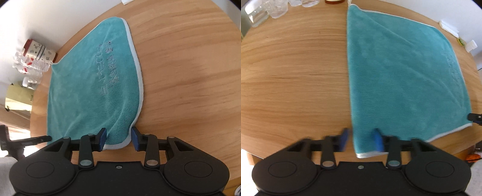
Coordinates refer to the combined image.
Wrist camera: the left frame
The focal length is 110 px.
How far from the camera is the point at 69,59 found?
0.32m

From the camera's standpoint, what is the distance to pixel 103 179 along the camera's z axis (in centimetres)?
4.5

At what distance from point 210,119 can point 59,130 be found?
34.4cm

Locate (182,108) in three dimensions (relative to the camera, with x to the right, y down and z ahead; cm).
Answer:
(7.8, 0.5, 13.0)

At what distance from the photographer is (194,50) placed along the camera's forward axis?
127 mm

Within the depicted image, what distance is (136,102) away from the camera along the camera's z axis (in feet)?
0.54

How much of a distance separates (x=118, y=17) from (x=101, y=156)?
322mm

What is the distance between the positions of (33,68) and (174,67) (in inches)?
23.78

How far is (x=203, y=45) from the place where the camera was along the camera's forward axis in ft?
0.39

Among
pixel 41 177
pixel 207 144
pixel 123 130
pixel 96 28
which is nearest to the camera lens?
pixel 41 177

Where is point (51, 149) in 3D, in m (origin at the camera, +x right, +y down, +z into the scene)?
(-0.053, 0.034, 0.069)

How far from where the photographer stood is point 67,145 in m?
0.08

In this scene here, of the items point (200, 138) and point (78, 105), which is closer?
point (200, 138)

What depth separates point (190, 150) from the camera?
0.217 feet

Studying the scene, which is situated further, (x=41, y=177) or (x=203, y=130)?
(x=203, y=130)

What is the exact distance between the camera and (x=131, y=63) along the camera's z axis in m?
0.18

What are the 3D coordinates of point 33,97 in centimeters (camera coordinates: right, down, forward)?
(-56.0, -5.0, 55.5)

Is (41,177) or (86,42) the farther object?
(86,42)

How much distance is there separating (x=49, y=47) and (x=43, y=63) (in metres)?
0.08

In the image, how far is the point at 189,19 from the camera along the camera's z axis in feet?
0.43

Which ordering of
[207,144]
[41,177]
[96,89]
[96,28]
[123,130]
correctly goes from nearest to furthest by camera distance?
1. [41,177]
2. [207,144]
3. [123,130]
4. [96,89]
5. [96,28]

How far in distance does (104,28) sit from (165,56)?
0.659 ft

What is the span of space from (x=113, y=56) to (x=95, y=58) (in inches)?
2.03
